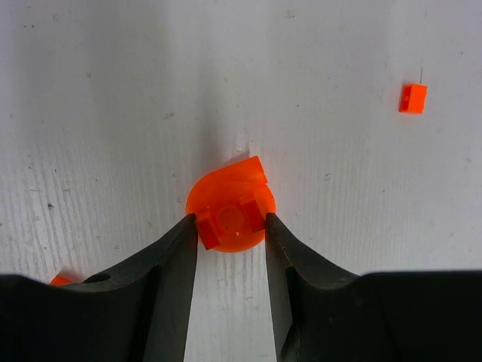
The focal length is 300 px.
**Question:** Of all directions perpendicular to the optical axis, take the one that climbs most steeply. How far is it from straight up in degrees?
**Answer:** 74

